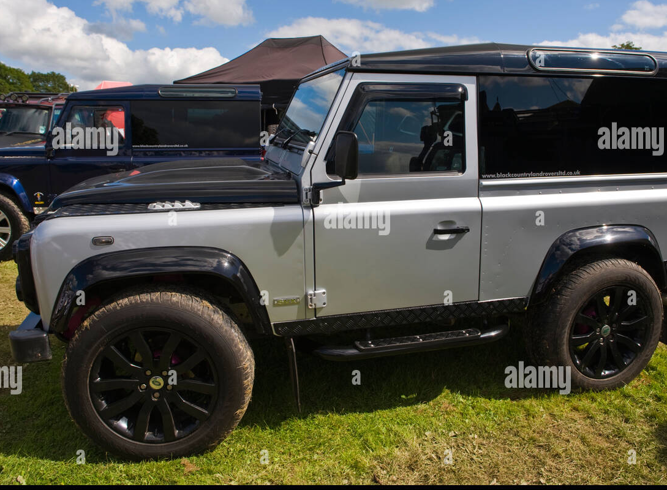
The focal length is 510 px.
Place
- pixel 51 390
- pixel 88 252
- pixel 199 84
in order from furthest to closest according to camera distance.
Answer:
pixel 199 84 > pixel 51 390 > pixel 88 252

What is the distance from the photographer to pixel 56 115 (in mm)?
8474

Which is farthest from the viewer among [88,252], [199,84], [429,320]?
[199,84]

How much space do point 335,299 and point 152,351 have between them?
1.10 m

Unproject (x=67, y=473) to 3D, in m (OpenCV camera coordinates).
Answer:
(-1.51, 1.30, 2.95)

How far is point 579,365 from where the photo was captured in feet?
11.6

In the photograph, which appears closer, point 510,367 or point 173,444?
point 173,444

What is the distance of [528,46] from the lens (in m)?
3.25

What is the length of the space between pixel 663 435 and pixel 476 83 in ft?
8.35

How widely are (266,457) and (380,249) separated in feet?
4.62

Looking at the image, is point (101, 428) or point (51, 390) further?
point (51, 390)

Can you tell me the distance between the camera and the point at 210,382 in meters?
2.99

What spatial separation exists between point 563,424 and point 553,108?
2.08 metres

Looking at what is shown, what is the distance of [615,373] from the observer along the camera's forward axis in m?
3.57

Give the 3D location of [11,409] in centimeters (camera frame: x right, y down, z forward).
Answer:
(-222, 114, 361)

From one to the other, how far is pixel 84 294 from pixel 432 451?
2.20 metres

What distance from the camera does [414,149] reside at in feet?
10.2

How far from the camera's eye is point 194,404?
298 cm

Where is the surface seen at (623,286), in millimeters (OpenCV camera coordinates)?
(2015, 291, 3429)

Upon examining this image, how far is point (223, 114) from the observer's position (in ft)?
23.0

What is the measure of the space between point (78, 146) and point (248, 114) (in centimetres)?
230

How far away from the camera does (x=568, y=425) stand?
3.26 meters
